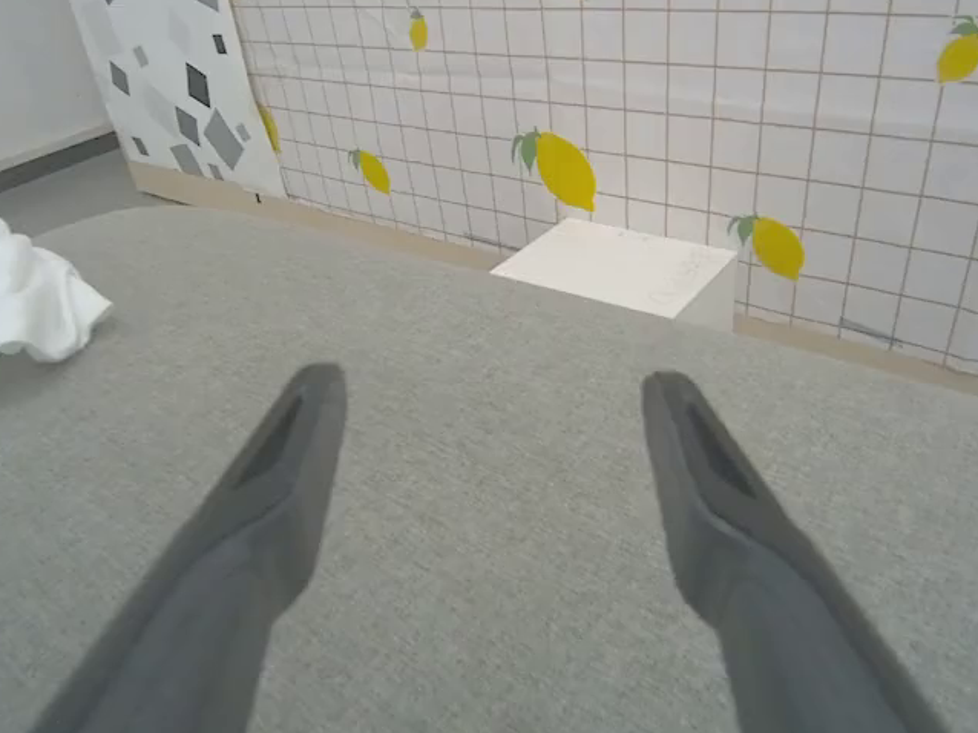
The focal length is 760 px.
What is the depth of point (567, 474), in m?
0.233
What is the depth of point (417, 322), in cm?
33.0
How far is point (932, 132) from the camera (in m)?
0.640
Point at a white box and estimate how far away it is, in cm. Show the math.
Location: (669, 278)
Edge pixels: (524, 248), (735, 292)
Size in pixels = √((735 - 524)² + (292 - 248)²) = 216 px
Real size ≈ 23.6 cm
Depth = focal length · real size / size in pixels = 760 · 23.6 / 216 = 83.0 cm
